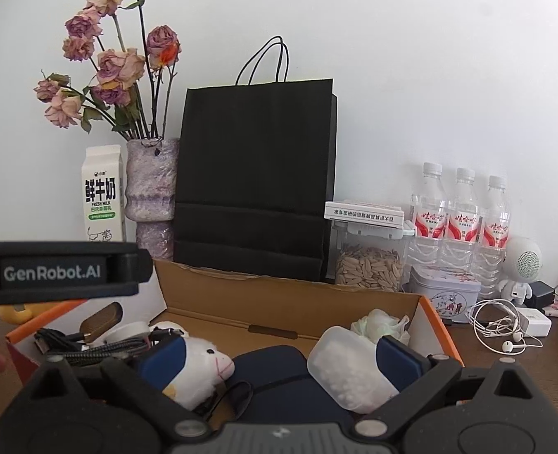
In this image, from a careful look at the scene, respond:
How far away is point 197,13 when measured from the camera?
549mm

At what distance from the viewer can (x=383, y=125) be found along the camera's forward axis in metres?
0.50

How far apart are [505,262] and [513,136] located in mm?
236

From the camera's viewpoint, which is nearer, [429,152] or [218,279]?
[218,279]

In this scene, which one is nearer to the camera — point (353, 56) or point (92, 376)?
point (92, 376)

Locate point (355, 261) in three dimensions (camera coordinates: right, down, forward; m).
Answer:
(0.110, 0.048, 0.429)

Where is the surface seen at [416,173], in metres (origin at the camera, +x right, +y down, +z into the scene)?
(0.238, -0.098, 0.494)

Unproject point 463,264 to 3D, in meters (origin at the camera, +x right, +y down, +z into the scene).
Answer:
(0.310, 0.054, 0.447)

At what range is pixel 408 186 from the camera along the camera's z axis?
0.50 metres

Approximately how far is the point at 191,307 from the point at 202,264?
14.4 centimetres

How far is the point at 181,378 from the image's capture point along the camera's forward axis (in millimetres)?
187

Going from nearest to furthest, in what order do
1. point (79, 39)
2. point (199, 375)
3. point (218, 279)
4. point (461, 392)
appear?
point (461, 392)
point (199, 375)
point (218, 279)
point (79, 39)

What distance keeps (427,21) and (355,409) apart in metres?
0.63

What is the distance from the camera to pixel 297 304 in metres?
0.33

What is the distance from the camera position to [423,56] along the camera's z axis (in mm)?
456

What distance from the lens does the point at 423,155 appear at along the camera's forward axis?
1.594 feet

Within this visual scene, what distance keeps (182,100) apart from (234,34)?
0.18 m

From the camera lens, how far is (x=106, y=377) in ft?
0.23

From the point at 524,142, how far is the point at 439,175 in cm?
21.0

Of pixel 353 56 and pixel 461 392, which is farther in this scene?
pixel 353 56

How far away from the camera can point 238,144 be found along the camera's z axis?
0.46 meters

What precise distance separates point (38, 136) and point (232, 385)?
3.267 ft

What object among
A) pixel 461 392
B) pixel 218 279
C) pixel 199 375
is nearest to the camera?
pixel 461 392
